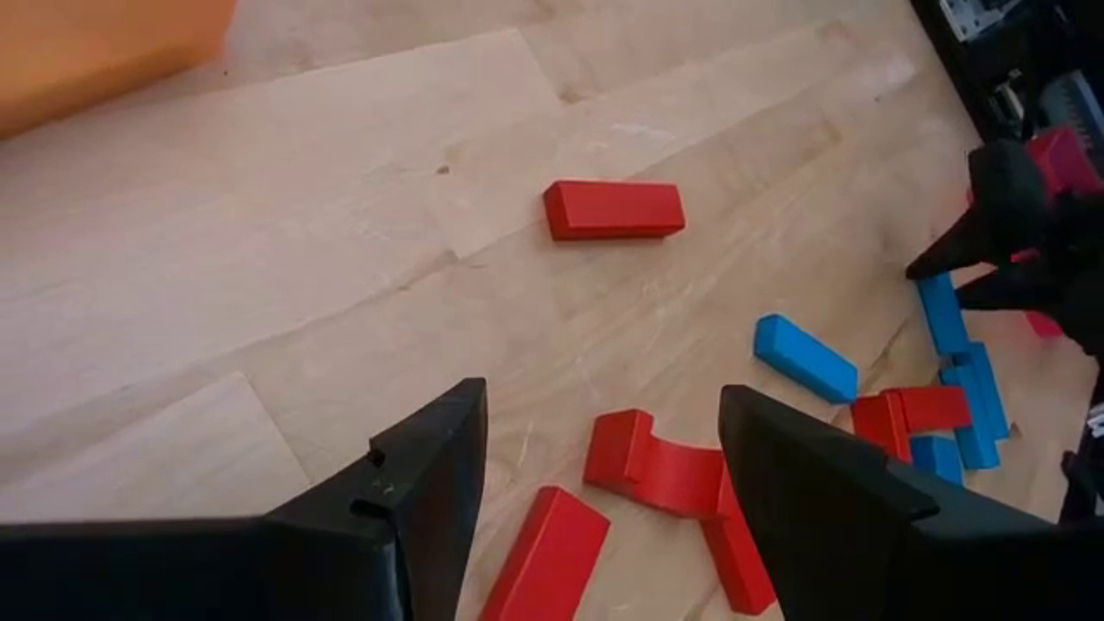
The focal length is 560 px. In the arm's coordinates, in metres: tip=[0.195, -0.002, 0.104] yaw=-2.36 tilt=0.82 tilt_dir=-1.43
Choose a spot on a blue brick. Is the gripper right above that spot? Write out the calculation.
Blue brick: at (937, 287)
Where the gripper would land: (409, 441)
Offset right in the picture ≈ 0.408 m
Offset up in the picture ≈ 0.130 m
Picture right, in the arm's axes = (cos(yaw), sin(yaw)) = (cos(-2.36), sin(-2.36)) = (-0.710, -0.704)
Picture up, in the arm's axes = (-sin(yaw), cos(yaw)) = (0.704, -0.710)
Move = offset right * picture right + offset up * picture up = 0.408 * (-0.710, -0.704) + 0.130 * (0.704, -0.710) = (-0.198, -0.380) m
Goal = tip + move = (0.195, -0.002) + (-0.198, -0.380) = (-0.003, -0.382) m
Distance to move = sqrt((-0.198)^2 + (-0.380)^2) = 0.428 m
Lined up (within 0.02 m)? 0.428 >= 0.02, so no
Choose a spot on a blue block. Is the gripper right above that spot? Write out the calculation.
Blue block: at (790, 351)
Where the gripper would land: (409, 441)
Offset right in the picture ≈ 0.212 m
Offset up in the picture ≈ 0.056 m
Picture right, in the arm's axes = (cos(yaw), sin(yaw)) = (cos(-2.36), sin(-2.36)) = (-0.710, -0.704)
Picture up, in the arm's axes = (-sin(yaw), cos(yaw)) = (0.704, -0.710)
Move = offset right * picture right + offset up * picture up = 0.212 * (-0.710, -0.704) + 0.056 * (0.704, -0.710) = (-0.111, -0.189) m
Goal = tip + move = (0.195, -0.002) + (-0.111, -0.189) = (0.084, -0.191) m
Distance to move = sqrt((-0.111)^2 + (-0.189)^2) = 0.219 m
Lined up (within 0.02 m)? 0.219 >= 0.02, so no
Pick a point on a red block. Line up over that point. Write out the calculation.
Red block: at (595, 209)
Where the gripper would land: (409, 441)
Offset right in the picture ≈ 0.077 m
Offset up in the picture ≈ 0.109 m
Picture right, in the arm's axes = (cos(yaw), sin(yaw)) = (cos(-2.36), sin(-2.36)) = (-0.710, -0.704)
Picture up, in the arm's axes = (-sin(yaw), cos(yaw)) = (0.704, -0.710)
Move = offset right * picture right + offset up * picture up = 0.077 * (-0.710, -0.704) + 0.109 * (0.704, -0.710) = (0.022, -0.132) m
Goal = tip + move = (0.195, -0.002) + (0.022, -0.132) = (0.217, -0.134) m
Distance to move = sqrt(0.022^2 + (-0.132)^2) = 0.134 m
Lined up before the move (within 0.02 m)? 0.134 >= 0.02, so no
